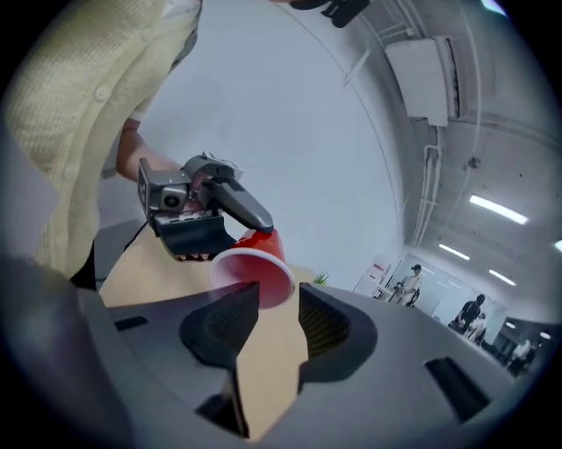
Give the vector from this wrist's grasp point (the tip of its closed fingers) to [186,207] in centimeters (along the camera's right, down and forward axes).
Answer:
(-11.2, -6.8, 4.0)

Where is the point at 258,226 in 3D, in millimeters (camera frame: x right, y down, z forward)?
(-22, 7, 130)

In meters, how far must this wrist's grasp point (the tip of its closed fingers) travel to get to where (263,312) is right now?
0.288

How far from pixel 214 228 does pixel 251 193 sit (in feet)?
1.511

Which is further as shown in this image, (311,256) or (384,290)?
(384,290)

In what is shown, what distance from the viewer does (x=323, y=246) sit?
103.7cm

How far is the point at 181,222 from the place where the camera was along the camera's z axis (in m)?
0.135

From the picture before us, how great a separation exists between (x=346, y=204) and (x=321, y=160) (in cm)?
46.5

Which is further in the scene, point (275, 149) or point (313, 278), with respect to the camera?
point (313, 278)

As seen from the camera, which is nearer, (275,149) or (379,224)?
(275,149)

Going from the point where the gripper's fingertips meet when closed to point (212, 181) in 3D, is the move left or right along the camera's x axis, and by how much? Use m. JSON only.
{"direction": "left", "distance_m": 0.075}

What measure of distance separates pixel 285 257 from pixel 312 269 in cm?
35.9

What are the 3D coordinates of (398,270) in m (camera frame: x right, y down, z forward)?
(3.798, 1.671, 3.311)

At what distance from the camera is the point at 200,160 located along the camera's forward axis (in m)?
0.144

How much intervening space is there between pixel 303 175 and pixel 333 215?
43.0 cm

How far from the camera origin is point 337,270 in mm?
1342

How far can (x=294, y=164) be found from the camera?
673 mm

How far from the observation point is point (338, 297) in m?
0.075

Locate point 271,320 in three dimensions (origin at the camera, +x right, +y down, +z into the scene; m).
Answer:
(-0.024, 0.265, 0.296)

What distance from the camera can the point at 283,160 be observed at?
0.632 metres

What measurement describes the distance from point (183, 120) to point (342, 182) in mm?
1007

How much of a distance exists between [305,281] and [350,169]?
0.876 meters

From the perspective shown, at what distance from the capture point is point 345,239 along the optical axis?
3.958 feet

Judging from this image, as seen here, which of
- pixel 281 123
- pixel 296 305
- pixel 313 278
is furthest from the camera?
pixel 313 278

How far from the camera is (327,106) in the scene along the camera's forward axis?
25.67 inches

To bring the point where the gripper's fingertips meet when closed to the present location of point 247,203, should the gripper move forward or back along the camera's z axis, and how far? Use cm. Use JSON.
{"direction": "forward", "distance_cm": 3.2}

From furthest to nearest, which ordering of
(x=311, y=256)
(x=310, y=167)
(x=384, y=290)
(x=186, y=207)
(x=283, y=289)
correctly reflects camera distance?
(x=384, y=290) > (x=311, y=256) > (x=310, y=167) > (x=186, y=207) > (x=283, y=289)
